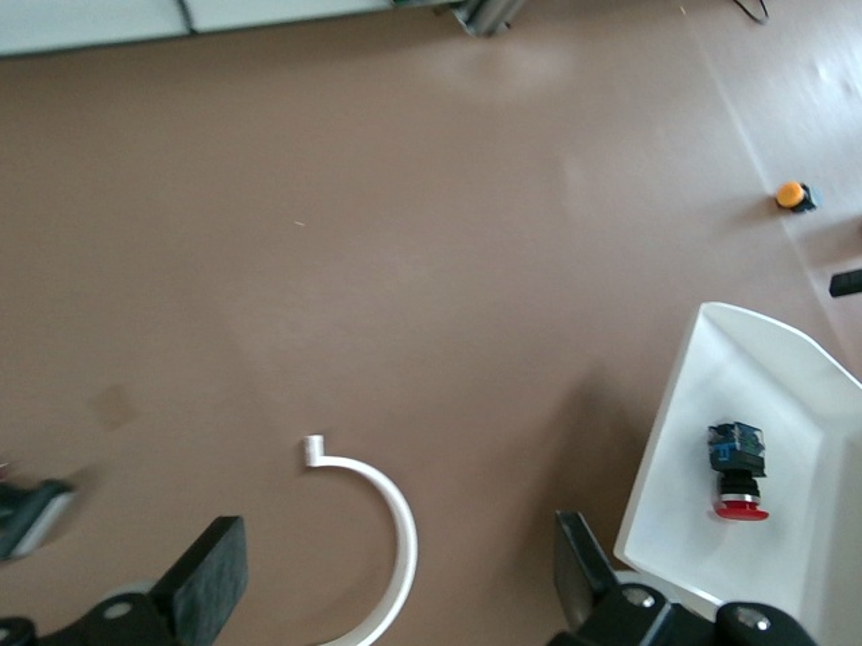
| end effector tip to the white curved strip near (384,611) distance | 13 in |
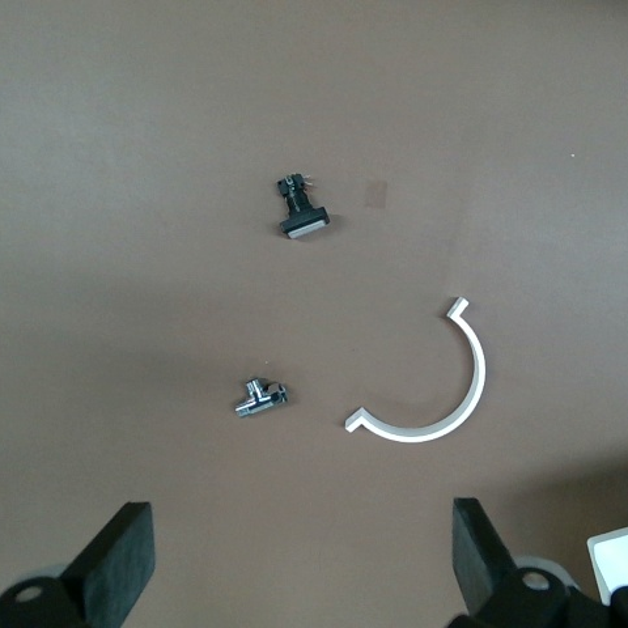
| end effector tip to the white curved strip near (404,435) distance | 16 in |
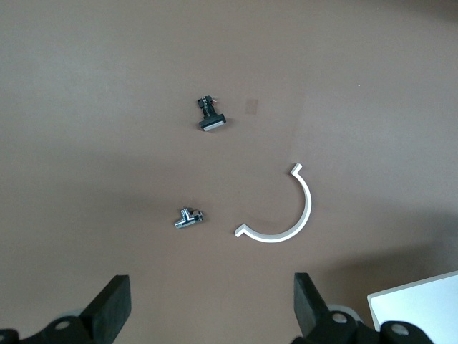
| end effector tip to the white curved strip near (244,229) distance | 16 in |
